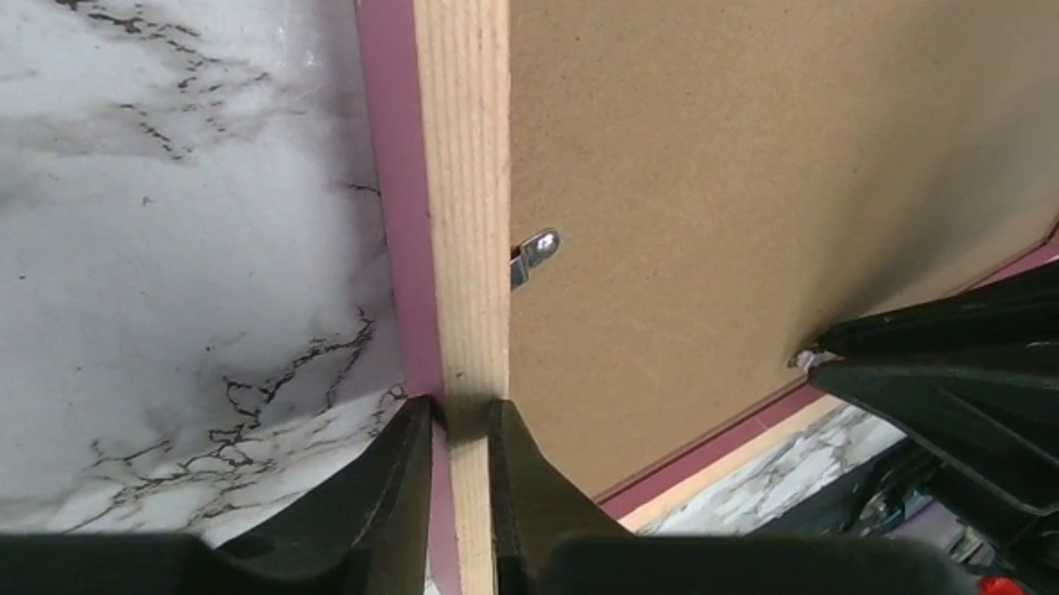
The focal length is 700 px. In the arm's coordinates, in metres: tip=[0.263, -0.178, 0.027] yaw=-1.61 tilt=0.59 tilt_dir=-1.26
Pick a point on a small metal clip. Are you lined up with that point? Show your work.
Small metal clip: at (543, 244)
Going straight down, the gripper lands at: (459, 414)
Offset right in the image ≈ 0.026 m
Offset up in the image ≈ 0.029 m
Image right, in the arm's axes = (cos(yaw), sin(yaw)) = (cos(-1.61), sin(-1.61)) = (-0.039, -0.999)
Image up, in the arm's axes = (-sin(yaw), cos(yaw)) = (0.999, -0.039)
Move = offset right × image right + offset up × image up = 0.026 × (-0.039, -0.999) + 0.029 × (0.999, -0.039) = (0.028, -0.027) m
New position = tip + move = (0.263, -0.178) + (0.028, -0.027) = (0.291, -0.205) m
Length of the move = √(0.028² + (-0.027)²) = 0.039 m
Lined up (within 0.02 m)? 0.039 ≥ 0.02, so no
